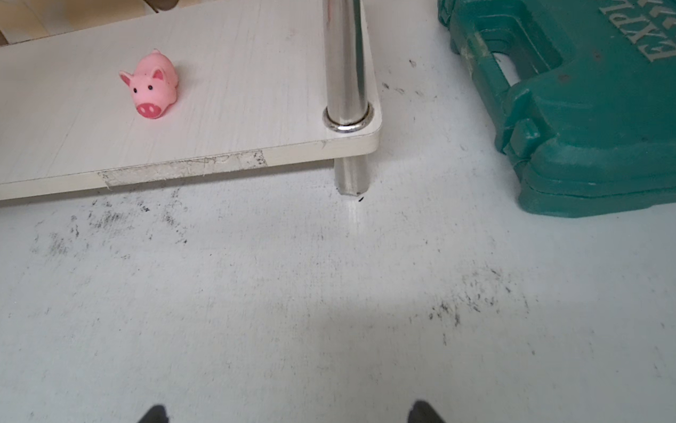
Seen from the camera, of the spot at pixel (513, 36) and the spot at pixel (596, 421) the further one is the spot at pixel (513, 36).
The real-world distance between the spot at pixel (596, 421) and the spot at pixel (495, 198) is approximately 13 centimeters.
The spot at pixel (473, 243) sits 26 centimeters from the camera.
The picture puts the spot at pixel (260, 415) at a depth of 20 centimeters.
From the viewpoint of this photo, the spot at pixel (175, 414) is 20 centimeters away.
